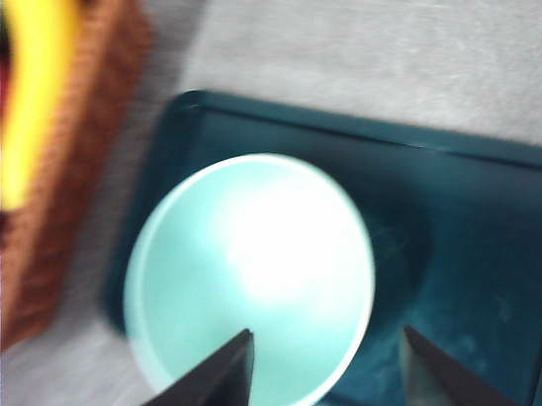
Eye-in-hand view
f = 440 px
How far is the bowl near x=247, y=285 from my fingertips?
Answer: 145 mm.
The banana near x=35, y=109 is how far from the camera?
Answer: 272 mm.
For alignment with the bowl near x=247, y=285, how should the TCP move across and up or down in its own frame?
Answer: Left by 46 mm / down by 50 mm.
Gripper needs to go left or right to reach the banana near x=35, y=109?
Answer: Left.
